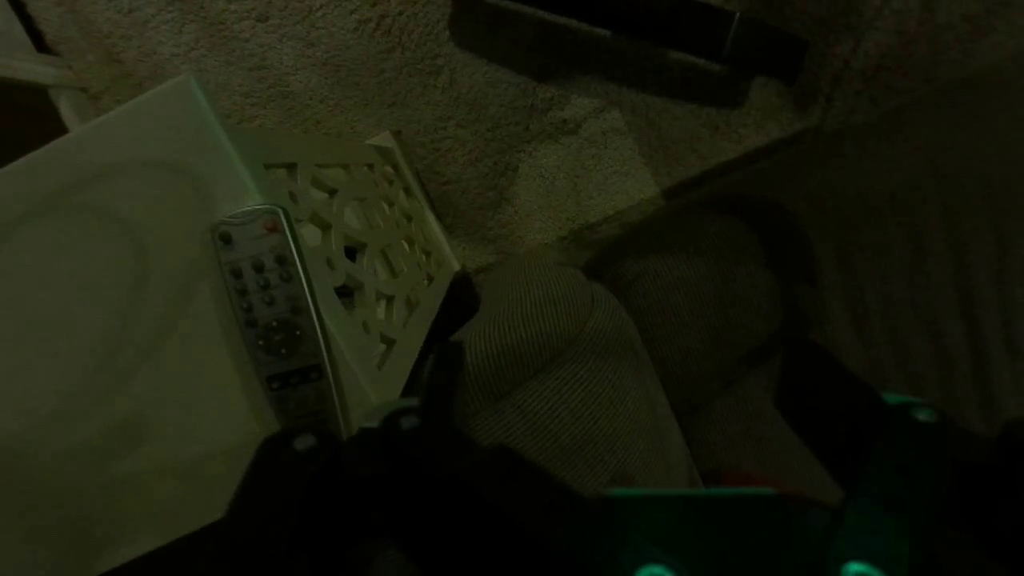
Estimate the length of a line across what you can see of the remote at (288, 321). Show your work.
True size ≈ 4.7 cm
Endpoints: (242, 336), (317, 313)
Size in the image = √((317 - 242)² + (336 - 313)²) = 78 px
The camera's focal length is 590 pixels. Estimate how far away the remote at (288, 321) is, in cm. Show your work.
Depth = focal length · true size / size in the image = 590 · 4.7 / 78 = 35.6 cm
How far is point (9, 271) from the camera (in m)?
0.36
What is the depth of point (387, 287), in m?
0.58
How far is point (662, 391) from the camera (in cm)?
64.9
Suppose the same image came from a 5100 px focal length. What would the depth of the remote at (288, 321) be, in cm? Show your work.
Depth = focal length · true size / size in the image = 5100 · 4.7 / 78 = 307.3 cm
